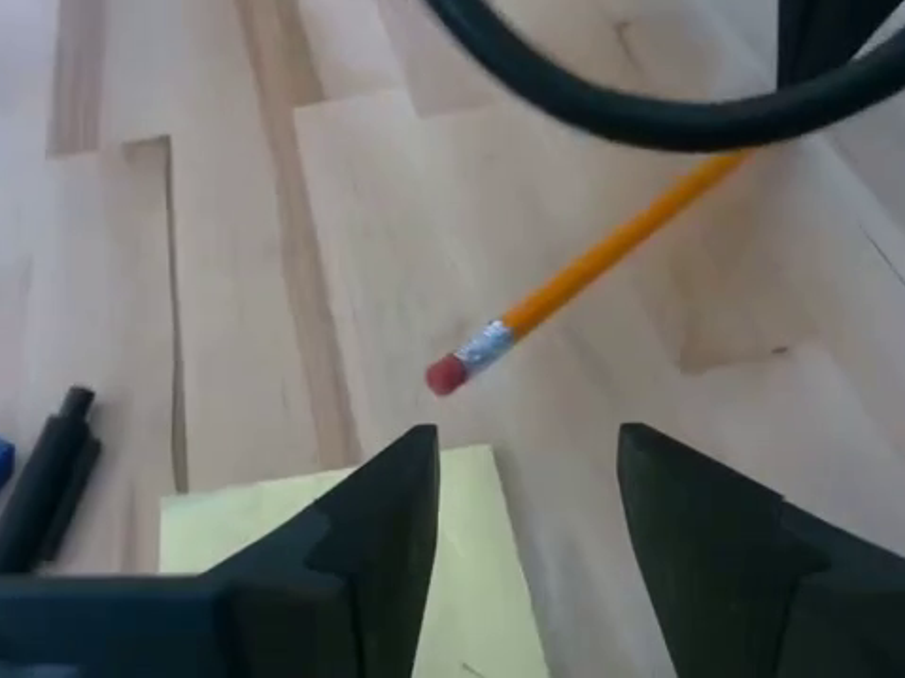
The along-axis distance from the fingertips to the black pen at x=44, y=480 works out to 2.9 centimetres.
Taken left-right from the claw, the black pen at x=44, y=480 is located 11.4 centimetres to the left.
